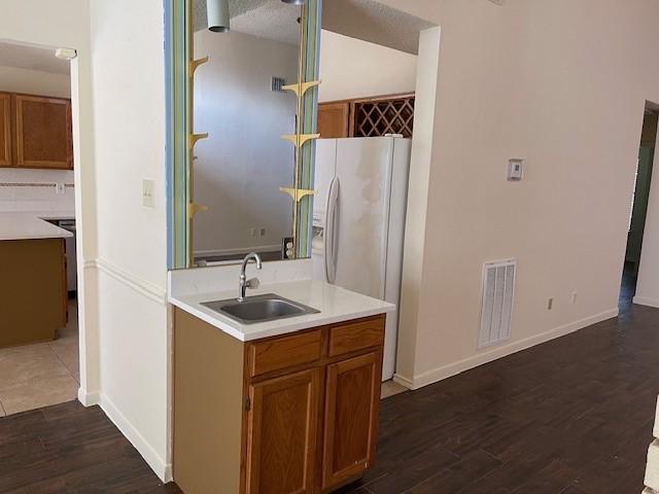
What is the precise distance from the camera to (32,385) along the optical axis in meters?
3.33

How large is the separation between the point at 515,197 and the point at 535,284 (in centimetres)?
90

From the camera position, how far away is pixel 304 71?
261 cm

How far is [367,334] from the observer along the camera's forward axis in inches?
90.0

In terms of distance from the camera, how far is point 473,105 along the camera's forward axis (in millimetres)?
3527

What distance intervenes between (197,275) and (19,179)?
402cm

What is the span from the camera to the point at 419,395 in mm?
3434

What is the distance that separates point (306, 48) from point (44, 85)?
3.93 metres

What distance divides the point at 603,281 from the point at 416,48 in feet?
11.0

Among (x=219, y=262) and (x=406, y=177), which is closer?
(x=219, y=262)

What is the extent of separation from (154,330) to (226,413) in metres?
0.65

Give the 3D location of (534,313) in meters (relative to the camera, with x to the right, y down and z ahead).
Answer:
(1.82, 0.59, 4.52)

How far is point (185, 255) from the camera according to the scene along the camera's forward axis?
230 cm

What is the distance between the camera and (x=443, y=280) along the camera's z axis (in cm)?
360

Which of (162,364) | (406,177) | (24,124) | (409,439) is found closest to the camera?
(162,364)

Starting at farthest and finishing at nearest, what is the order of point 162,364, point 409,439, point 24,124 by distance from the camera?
point 24,124 > point 409,439 > point 162,364

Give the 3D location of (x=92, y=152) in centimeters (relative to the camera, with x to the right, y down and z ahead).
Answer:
(-136, -54, 293)

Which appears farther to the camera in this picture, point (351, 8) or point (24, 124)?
point (24, 124)

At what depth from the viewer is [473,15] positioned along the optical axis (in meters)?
3.40

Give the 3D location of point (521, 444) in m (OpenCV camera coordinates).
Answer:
(1.09, 1.12, 2.89)

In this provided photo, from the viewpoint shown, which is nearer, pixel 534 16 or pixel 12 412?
pixel 12 412

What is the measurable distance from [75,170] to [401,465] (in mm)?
2469

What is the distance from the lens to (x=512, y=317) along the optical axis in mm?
4254
